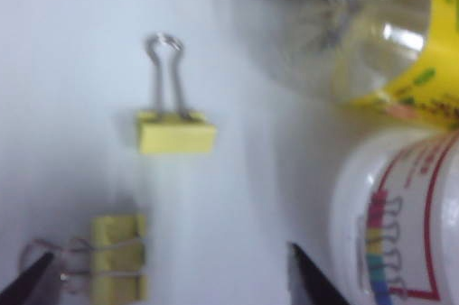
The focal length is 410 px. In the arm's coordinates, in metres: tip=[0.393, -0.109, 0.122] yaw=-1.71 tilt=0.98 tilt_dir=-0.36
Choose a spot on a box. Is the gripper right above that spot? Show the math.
Box: pixel (422, 231)
Going straight down, the gripper lands at: (142, 267)
Gap right in the picture ≈ 0.079 m
Gap up in the picture ≈ 0.012 m
Picture right, in the arm's axes = (cos(yaw), sin(yaw)) = (cos(-1.71), sin(-1.71)) = (-0.139, -0.990)
Picture up, in the arm's axes = (-sin(yaw), cos(yaw)) = (0.990, -0.139)
Move = gap right * picture right + gap up * picture up = 0.079 * (-0.139, -0.990) + 0.012 * (0.990, -0.139) = (0.001, -0.080) m
Goal = tip + move = (0.393, -0.109) + (0.001, -0.080) = (0.394, -0.189) m
Distance to move = sqrt(0.001^2 + (-0.080)^2) = 0.080 m
Lined up (within 0.02 m)? 0.080 >= 0.02, so no
